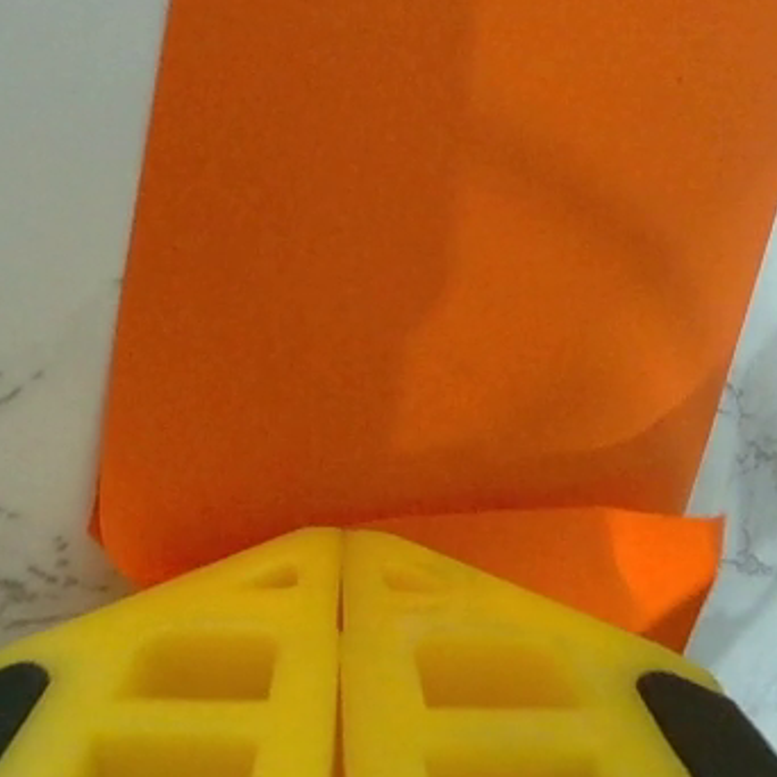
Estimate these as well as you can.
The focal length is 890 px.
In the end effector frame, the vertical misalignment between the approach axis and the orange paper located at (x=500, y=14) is 2.1in up.
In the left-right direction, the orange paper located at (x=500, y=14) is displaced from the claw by 0.6in to the right.
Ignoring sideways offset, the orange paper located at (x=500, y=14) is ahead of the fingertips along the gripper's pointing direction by 1.1in.
